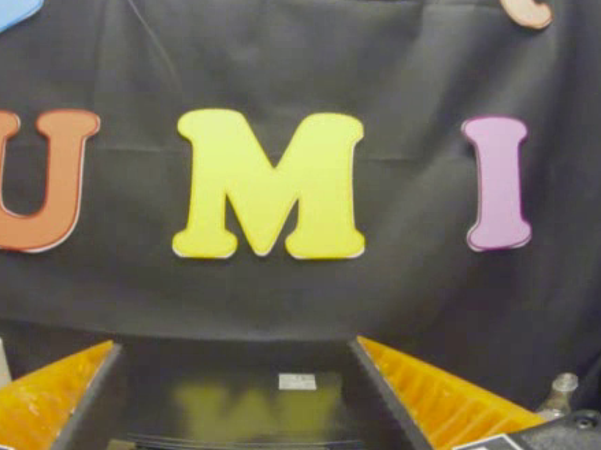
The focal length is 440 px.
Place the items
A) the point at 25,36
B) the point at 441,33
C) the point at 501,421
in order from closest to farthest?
the point at 501,421 < the point at 25,36 < the point at 441,33

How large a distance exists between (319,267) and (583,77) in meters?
0.805

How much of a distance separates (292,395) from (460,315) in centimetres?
44.1

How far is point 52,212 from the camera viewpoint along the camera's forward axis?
2.315ft

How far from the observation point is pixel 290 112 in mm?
790

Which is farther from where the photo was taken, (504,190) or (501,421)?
(504,190)

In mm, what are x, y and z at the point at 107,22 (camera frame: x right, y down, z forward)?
(-361, -441, 698)

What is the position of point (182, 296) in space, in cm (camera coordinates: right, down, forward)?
(-20.4, 14.8, 75.4)

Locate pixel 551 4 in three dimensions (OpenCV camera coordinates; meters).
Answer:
(0.660, -0.591, 0.833)

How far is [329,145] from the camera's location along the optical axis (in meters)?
0.799

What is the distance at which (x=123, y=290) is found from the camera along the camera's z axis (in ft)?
2.413

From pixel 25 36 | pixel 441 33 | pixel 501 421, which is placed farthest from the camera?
pixel 441 33

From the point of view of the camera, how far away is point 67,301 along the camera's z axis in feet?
2.341

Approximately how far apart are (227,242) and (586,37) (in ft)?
3.359

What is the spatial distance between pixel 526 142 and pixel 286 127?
0.512 m

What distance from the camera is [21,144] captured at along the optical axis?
0.687 metres

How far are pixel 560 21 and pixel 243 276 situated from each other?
100.6cm

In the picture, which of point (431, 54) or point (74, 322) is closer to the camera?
point (74, 322)

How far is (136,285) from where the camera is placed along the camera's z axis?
0.740 meters

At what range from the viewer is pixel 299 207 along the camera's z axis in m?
0.790

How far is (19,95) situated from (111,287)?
45.9cm

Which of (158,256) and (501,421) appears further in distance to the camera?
(158,256)

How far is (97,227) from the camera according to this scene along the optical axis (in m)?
0.724
